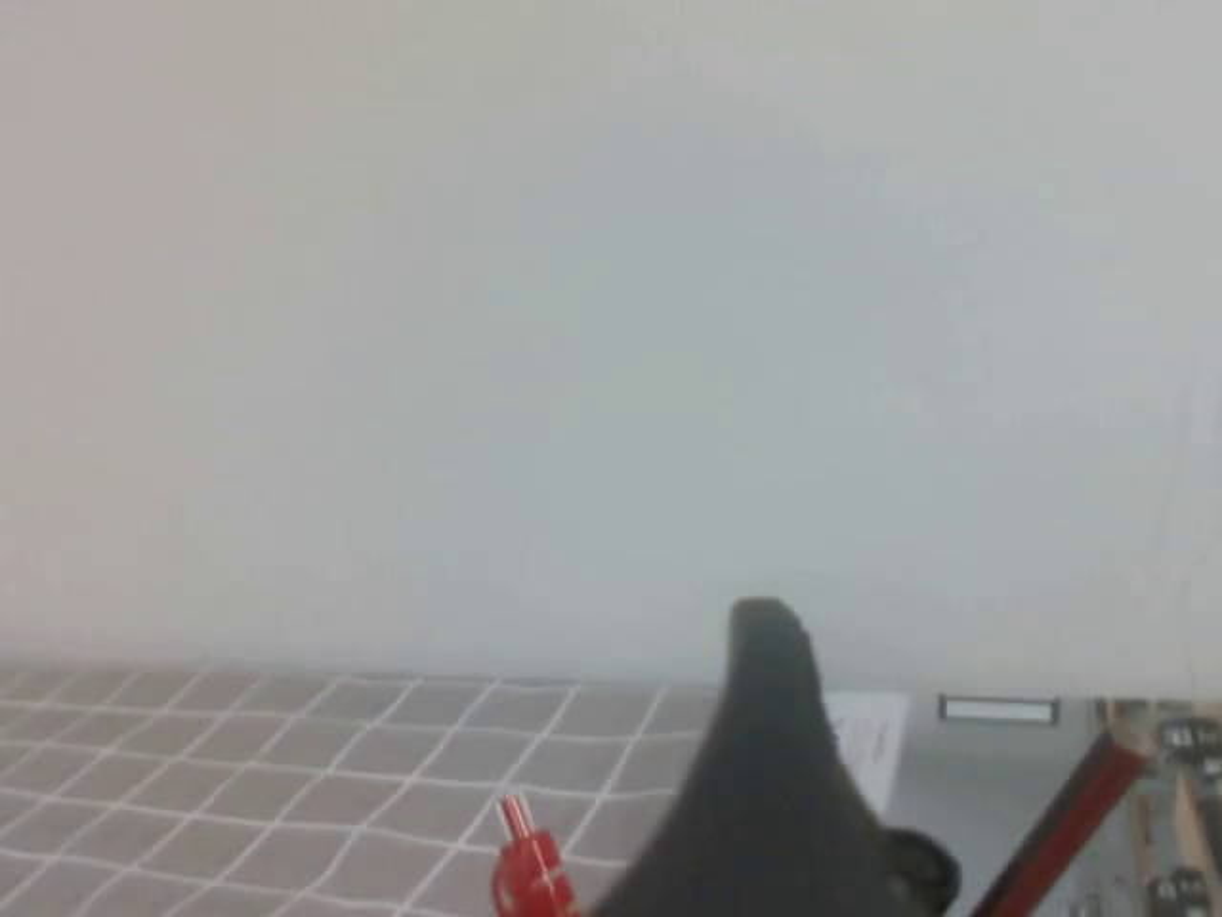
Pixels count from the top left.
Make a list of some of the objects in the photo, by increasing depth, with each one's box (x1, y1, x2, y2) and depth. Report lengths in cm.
dark red stick: [972, 724, 1155, 917]; 16.7 cm
black round object: [886, 829, 960, 915]; 19.8 cm
white paper: [825, 692, 909, 816]; 43.5 cm

